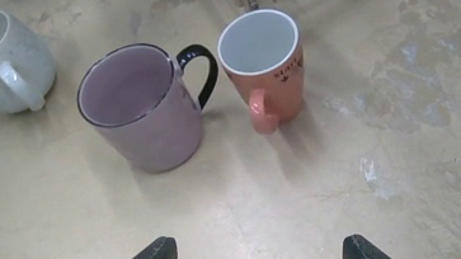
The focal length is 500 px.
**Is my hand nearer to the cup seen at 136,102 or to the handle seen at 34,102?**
cup

